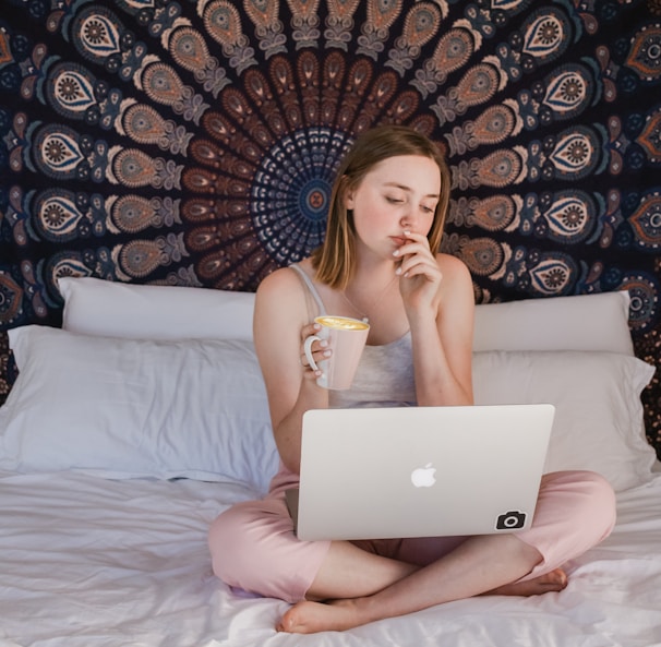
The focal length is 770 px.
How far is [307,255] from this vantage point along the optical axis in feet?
7.47

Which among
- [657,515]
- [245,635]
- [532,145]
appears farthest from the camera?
[532,145]

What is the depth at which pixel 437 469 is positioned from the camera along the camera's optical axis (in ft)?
3.72

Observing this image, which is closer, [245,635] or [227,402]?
[245,635]

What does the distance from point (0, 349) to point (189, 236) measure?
2.12 feet

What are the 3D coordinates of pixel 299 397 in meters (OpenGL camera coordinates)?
(-0.06, -0.14, -1.44)

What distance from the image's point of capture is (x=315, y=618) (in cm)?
118

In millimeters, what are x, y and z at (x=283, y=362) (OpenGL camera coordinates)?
(-97, -80, -1562)

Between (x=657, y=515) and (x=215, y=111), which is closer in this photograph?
(x=657, y=515)

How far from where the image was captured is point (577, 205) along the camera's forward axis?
2.27m

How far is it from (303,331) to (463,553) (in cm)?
45

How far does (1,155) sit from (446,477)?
166cm

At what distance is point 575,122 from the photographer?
2244mm

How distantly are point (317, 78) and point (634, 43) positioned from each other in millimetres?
915

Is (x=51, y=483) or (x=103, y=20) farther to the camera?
(x=103, y=20)

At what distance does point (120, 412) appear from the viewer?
6.07 feet

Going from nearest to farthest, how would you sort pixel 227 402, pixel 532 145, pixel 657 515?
pixel 657 515, pixel 227 402, pixel 532 145

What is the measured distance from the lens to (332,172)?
2.26m

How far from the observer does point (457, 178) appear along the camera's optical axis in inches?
89.3

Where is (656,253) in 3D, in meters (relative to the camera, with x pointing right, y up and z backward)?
(0.96, 0.21, -2.27)

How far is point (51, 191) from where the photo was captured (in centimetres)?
220

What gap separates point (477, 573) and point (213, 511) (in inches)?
25.0

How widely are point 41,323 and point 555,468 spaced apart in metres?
1.49
